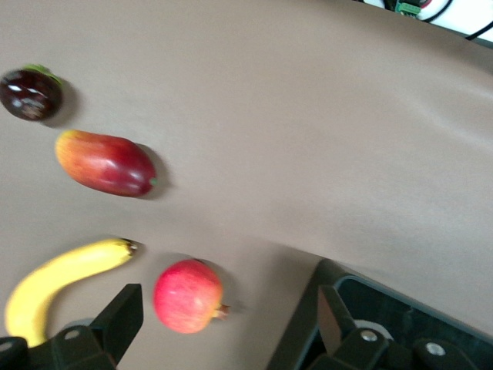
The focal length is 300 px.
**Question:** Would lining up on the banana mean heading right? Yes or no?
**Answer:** No.

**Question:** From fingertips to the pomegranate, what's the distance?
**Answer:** Around 16.6 cm to the pomegranate.

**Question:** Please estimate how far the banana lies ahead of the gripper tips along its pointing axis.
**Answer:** 18.0 cm or so.

